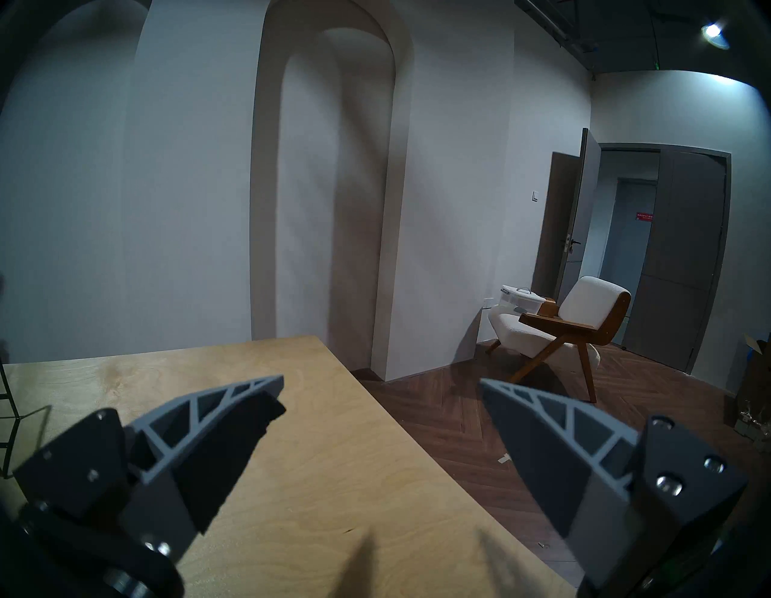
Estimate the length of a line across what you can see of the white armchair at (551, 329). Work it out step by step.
True size ≈ 76.1 cm
Opposite edges: (490, 314), (607, 343)
Size in pixels = √((607 − 490)² + (343 − 314)²) = 121 px
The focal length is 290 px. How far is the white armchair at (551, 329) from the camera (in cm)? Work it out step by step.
Depth = focal length × true size ÷ size in pixels = 290 × 76.1 ÷ 121 = 182.4 cm
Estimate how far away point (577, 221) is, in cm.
261.5
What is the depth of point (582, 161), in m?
2.45
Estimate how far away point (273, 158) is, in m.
1.36
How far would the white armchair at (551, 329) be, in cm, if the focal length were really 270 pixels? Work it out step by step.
Depth = focal length × true size ÷ size in pixels = 270 × 76.1 ÷ 121 = 169.8 cm
